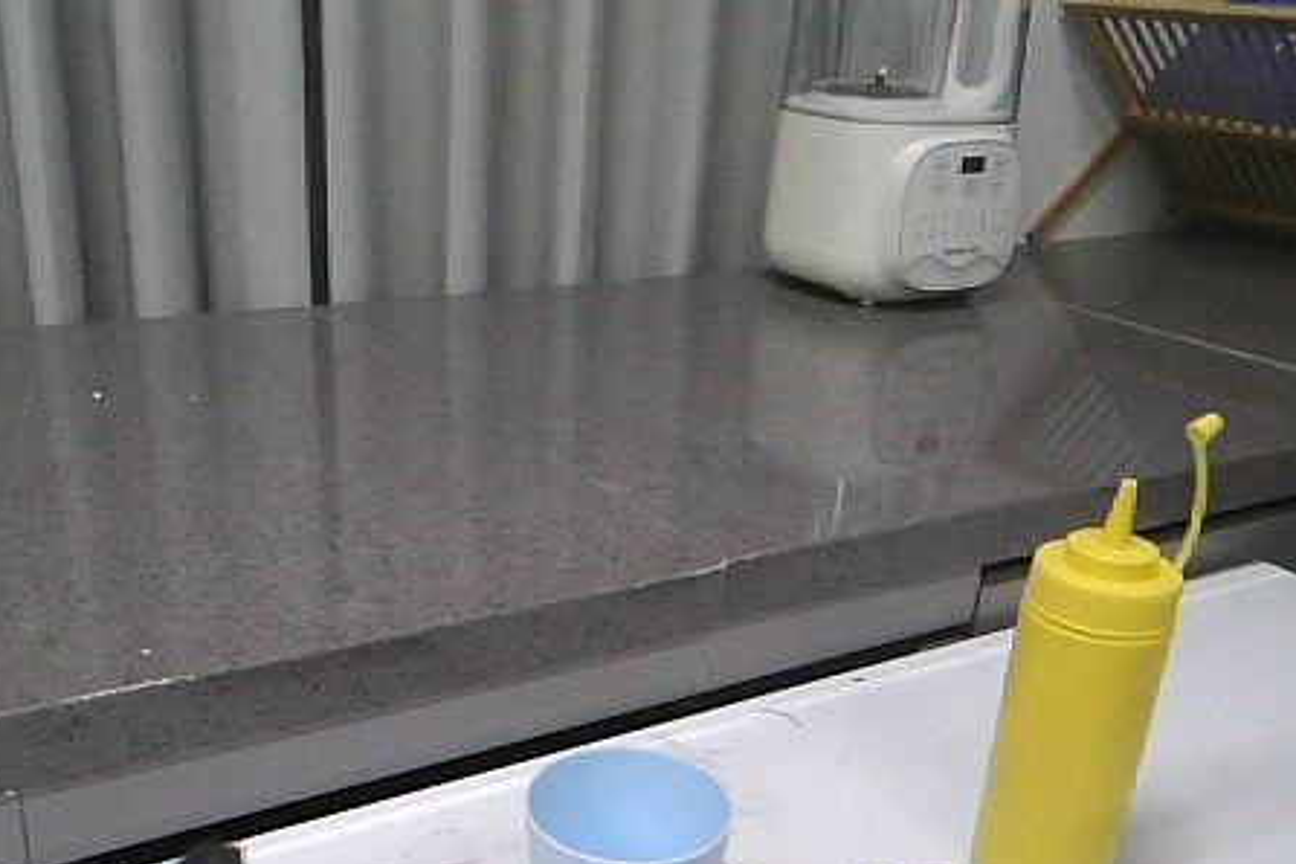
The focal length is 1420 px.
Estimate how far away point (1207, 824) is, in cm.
73.8
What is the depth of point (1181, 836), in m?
0.726
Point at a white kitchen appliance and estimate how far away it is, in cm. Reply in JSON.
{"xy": [891, 195], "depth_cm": 127.6}
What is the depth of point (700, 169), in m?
1.412
